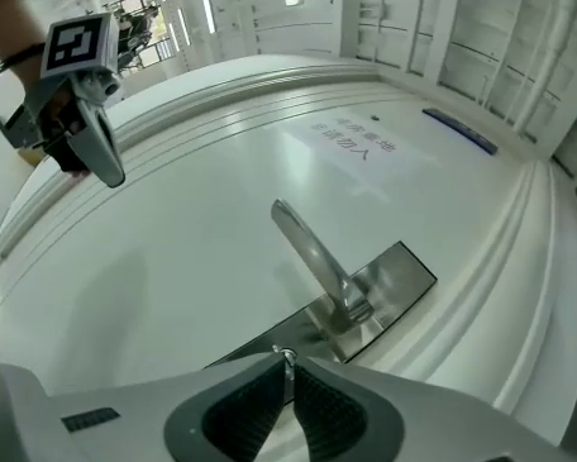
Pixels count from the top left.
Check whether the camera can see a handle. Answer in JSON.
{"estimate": true}
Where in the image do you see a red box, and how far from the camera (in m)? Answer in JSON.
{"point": null, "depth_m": null}
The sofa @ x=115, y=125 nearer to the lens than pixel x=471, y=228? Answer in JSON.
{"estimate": null}
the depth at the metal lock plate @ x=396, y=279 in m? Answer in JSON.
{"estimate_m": 0.198}
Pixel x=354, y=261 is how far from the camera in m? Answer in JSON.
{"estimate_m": 0.223}
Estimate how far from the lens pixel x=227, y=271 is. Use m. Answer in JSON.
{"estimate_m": 0.227}
